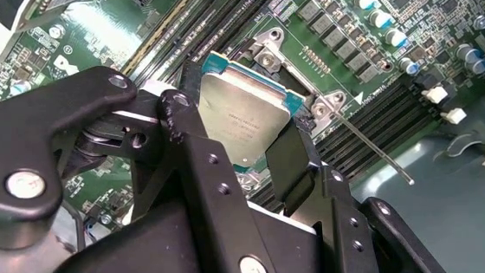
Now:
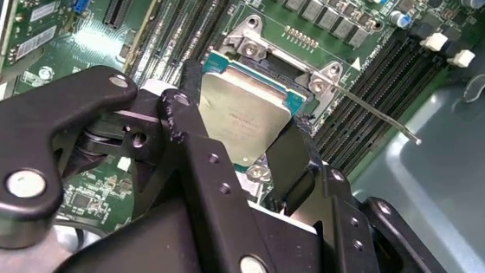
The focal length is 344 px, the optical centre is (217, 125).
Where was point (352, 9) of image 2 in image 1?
[369, 46]
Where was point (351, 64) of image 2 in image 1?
[354, 97]
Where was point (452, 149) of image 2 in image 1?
[428, 196]
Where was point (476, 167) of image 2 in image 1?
[447, 217]
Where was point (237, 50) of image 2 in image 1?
[254, 58]
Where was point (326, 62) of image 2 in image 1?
[333, 89]
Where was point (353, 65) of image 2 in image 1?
[356, 98]
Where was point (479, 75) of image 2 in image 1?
[465, 134]
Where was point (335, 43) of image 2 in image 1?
[345, 74]
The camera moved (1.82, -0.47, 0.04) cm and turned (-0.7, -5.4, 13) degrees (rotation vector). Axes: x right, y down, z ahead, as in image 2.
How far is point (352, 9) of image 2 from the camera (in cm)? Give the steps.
Same point in image 1: (369, 46)
Lens distortion: small
With the camera's turn undone = (369, 46) rotated by (0.7, 5.4, -13) degrees = (386, 0)
Disparity in x = 386 - 352 = 34 px
Pixels from centre = 386 - 217 = 169 px
Depth = (focal length * move right - pixels from centre * move ahead) / disparity = (344 * 1.82 - 169 * 0.04) / 34 = (626.08 - 6.76) / 34 = 619.32 / 34 = 18.2 cm
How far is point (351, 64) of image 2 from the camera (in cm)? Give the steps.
Same point in image 1: (354, 97)
Lens distortion: small
With the camera's turn undone = (354, 97) rotated by (0.7, 5.4, -13) degrees = (382, 56)
Disparity in x = 382 - 351 = 31 px
Pixels from centre = 382 - 217 = 165 px
Depth = (focal length * move right - pixels from centre * move ahead) / disparity = (344 * 1.82 - 165 * 0.04) / 31 = (626.08 - 6.6) / 31 = 619.48 / 31 = 20.0 cm
